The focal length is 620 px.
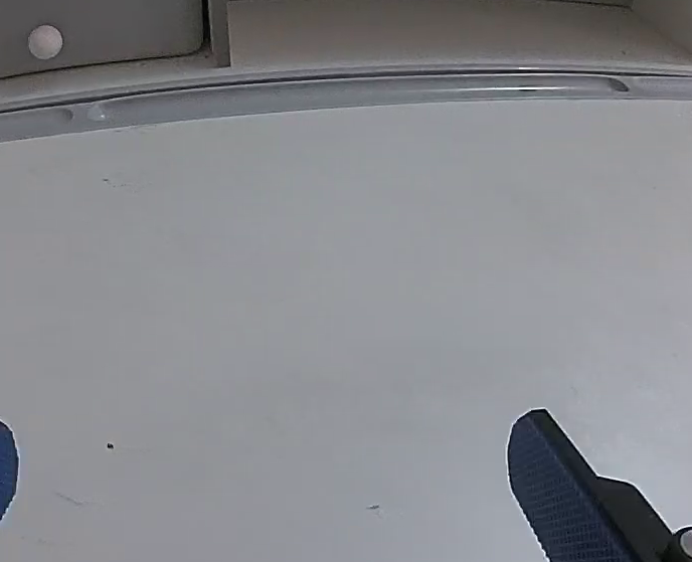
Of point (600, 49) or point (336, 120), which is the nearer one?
point (336, 120)

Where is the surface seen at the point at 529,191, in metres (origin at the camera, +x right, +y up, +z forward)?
(0.109, 0.051, 0.350)

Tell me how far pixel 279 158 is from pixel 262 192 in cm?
3.5

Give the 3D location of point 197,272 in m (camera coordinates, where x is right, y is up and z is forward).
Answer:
(-0.070, 0.004, 0.285)

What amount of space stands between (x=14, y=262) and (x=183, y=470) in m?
0.147

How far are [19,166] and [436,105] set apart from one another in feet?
0.908

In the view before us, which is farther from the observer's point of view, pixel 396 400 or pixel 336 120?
pixel 336 120

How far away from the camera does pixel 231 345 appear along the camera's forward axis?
0.843 ft

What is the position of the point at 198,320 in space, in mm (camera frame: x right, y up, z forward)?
(-64, -17, 265)

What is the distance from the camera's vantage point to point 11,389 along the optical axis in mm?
227

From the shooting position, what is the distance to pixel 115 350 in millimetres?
248

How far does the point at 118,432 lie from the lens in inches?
8.67

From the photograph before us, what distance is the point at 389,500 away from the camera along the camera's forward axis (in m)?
0.214

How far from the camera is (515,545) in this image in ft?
0.665

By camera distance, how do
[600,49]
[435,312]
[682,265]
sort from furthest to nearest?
[600,49], [682,265], [435,312]

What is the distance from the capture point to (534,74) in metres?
0.458

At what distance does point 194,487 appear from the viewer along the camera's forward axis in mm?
209

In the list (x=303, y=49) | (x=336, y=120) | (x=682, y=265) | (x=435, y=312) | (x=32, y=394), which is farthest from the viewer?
(x=303, y=49)

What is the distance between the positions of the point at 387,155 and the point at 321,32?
17.5 cm

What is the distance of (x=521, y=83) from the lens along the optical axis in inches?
17.57

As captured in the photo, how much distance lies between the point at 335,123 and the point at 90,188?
0.520ft
